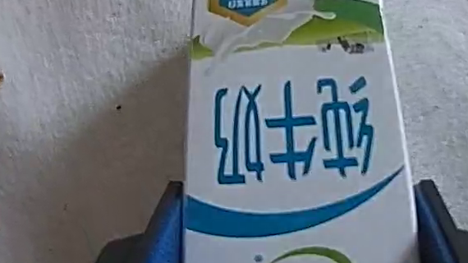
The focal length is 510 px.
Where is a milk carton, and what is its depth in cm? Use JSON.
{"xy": [298, 208], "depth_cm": 10.4}
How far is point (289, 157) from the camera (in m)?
0.110
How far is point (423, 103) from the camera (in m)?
0.155
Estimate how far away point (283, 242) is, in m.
0.101
